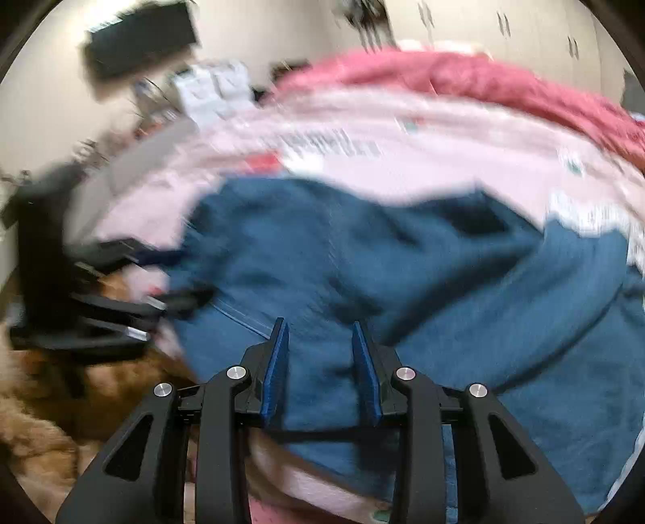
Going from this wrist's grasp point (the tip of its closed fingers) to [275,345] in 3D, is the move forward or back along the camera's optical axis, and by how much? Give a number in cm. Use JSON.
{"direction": "back", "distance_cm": 3.3}

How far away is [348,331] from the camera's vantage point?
0.14 metres

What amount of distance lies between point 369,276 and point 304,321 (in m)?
0.05

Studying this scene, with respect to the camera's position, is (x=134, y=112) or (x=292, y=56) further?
(x=292, y=56)

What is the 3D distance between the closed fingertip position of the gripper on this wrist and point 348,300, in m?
0.02

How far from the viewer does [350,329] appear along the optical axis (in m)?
0.14

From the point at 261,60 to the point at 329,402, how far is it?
2.56 metres

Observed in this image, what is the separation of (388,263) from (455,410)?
92 mm

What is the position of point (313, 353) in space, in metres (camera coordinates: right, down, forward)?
(-0.004, 0.048, 0.129)

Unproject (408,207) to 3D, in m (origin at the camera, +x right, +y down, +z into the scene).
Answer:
(0.062, -0.041, 0.163)

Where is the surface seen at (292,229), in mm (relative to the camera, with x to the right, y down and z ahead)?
(-20, -26, 177)

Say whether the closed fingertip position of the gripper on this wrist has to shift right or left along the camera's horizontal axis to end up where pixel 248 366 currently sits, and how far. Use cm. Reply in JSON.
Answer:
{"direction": "left", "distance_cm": 2.8}

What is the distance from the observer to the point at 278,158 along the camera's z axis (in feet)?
1.18

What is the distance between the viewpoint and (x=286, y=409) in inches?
4.44

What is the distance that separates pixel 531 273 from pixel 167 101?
67.58 inches

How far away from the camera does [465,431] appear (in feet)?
0.18

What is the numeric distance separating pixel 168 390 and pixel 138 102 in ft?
5.78

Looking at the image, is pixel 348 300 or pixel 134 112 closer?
pixel 348 300

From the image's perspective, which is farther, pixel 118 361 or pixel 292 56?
pixel 292 56

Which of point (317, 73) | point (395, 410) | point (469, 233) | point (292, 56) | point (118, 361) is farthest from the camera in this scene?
point (292, 56)

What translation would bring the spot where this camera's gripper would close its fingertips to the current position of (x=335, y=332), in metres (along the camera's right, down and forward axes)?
(0.007, 0.001, 0.007)

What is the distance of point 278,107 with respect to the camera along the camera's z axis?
564 millimetres

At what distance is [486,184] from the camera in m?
0.22

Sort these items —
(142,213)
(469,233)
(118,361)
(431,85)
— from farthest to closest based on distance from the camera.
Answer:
(431,85) > (142,213) > (469,233) > (118,361)

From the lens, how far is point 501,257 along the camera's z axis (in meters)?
0.13

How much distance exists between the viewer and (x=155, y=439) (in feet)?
0.14

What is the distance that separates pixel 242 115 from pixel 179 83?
0.89 meters
